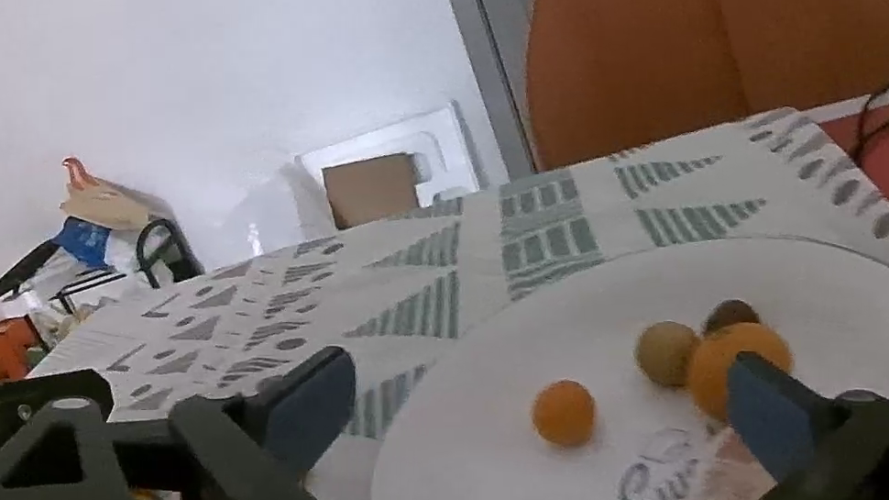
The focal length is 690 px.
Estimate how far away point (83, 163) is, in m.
1.770
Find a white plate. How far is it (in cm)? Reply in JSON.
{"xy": [463, 472], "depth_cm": 23.2}
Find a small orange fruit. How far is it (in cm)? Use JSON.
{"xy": [565, 410], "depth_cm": 24.6}
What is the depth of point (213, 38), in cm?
165.3
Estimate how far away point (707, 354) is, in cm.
23.2
